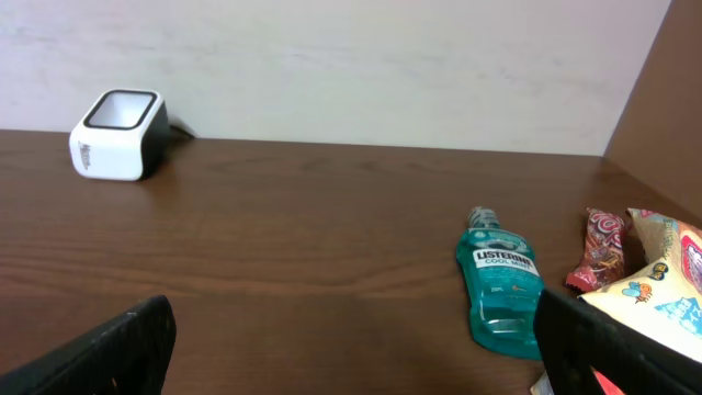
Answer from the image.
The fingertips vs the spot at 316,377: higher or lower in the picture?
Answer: higher
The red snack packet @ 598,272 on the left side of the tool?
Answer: nope
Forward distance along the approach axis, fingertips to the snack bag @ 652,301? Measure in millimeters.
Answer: 141 mm
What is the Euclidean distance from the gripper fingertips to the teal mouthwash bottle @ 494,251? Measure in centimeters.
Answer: 28.0 cm
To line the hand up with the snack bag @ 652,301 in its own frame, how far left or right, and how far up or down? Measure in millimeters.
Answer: 231 mm to the right; 113 mm down
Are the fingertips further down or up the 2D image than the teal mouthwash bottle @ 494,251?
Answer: down
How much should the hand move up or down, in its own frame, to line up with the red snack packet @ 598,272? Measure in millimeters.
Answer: 139 mm down
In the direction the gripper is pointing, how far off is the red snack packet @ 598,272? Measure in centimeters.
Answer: 21.1 cm
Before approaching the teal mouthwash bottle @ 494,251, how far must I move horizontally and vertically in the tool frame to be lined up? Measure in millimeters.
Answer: 138 mm to the right; 117 mm down
